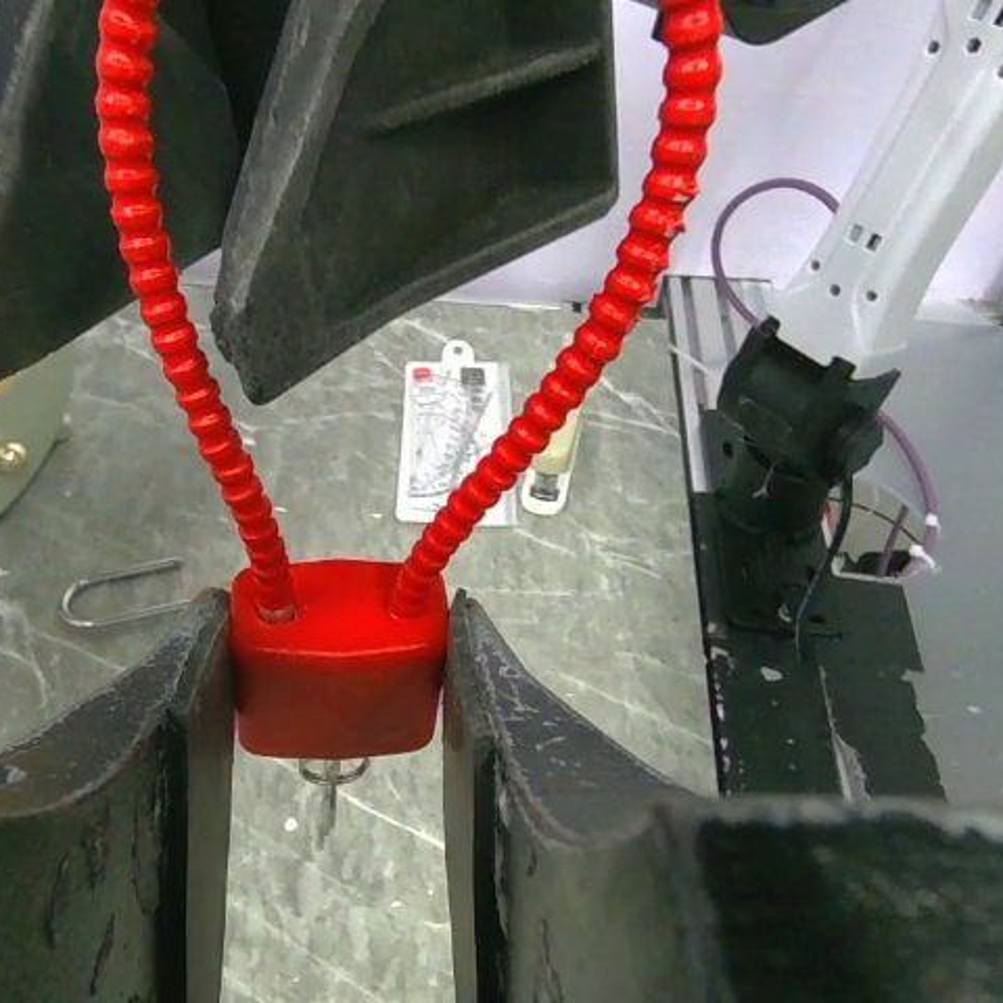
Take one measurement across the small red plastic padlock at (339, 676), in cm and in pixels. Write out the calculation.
True span ≈ 3.0 cm
Endpoints: (339, 561), (339, 759)
Span in the image = 759 - 561 = 198 px
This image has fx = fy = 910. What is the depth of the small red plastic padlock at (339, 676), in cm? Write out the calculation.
Depth = focal length × true span / span in the image = 910 × 3.0 / 198 = 13.8 cm
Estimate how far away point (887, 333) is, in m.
0.470
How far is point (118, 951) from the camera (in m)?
0.074
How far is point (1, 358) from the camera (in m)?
0.129
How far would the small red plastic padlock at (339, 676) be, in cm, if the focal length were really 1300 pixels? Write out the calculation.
Depth = focal length × true span / span in the image = 1300 × 3.0 / 198 = 19.7 cm
